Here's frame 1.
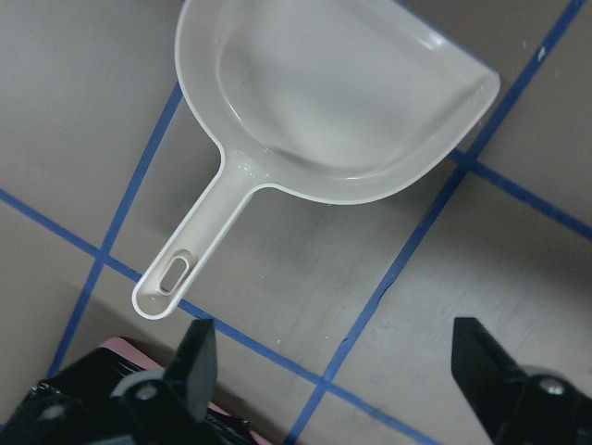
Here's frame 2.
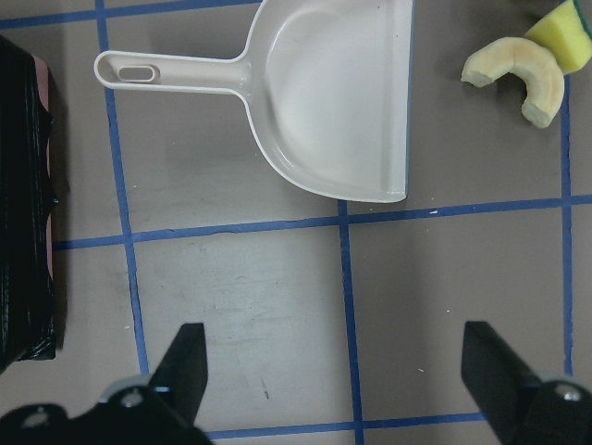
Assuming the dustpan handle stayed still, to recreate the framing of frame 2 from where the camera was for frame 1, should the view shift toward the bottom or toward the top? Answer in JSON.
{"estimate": "toward the bottom"}
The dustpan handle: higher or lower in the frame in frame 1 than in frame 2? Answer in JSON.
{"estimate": "lower"}
